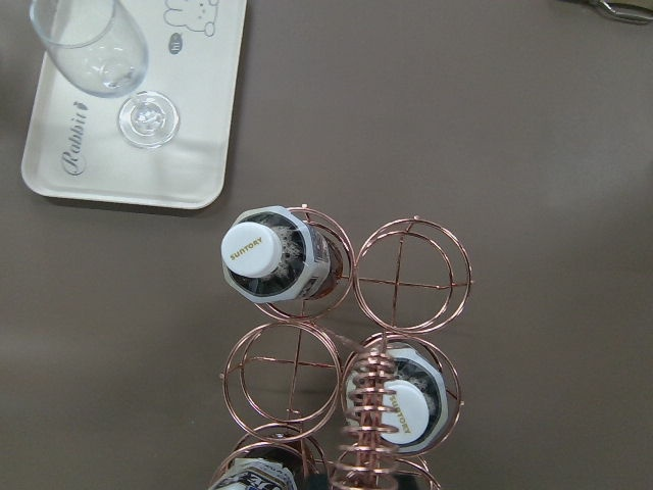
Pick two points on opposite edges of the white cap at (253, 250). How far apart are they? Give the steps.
Physical size ~ 3.9 cm
Endpoints: (221, 242), (280, 257)
Size in pixels = sqrt((280 - 221)**2 + (257 - 242)**2) = 61 px
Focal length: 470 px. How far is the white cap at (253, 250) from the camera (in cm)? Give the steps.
Depth = focal length * physical size / size in pixels = 470 * 3.9 / 61 = 30.0 cm
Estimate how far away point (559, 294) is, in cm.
55.6
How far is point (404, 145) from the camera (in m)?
0.575
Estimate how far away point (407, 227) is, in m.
0.556
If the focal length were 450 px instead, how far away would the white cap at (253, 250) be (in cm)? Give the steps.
Depth = focal length * physical size / size in pixels = 450 * 3.9 / 61 = 28.8 cm
